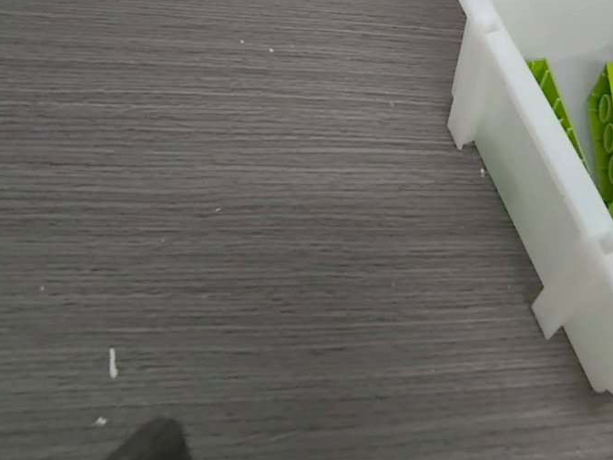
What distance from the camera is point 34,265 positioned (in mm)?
281

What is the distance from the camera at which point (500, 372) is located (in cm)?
24.7

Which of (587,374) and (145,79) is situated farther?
(145,79)

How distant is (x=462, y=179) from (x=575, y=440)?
113 mm

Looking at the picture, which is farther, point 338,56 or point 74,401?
point 338,56

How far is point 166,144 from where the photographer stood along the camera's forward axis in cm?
29.9

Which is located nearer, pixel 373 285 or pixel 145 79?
pixel 373 285

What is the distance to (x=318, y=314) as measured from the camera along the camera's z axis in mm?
263

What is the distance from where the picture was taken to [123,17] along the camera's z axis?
331 mm

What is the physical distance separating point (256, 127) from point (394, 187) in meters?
0.070

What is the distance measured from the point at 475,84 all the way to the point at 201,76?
13.7 cm

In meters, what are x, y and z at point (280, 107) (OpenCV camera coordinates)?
(-0.011, -0.056, 0.304)

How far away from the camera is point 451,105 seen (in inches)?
11.77

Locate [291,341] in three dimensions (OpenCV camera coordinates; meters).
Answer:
(-0.002, 0.038, 0.260)

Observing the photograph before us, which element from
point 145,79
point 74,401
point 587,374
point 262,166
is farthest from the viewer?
point 145,79

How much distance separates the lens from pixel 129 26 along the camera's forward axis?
1.078 ft

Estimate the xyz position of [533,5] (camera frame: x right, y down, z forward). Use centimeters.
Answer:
(10.1, -9.5, 25.3)

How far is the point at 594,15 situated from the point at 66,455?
27.4 cm

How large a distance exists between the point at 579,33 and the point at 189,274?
0.693 feet

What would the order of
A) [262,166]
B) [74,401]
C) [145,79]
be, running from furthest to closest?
[145,79] > [262,166] > [74,401]

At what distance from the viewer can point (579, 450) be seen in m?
0.233

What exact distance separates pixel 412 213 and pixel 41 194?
15.3cm

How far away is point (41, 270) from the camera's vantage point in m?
0.280
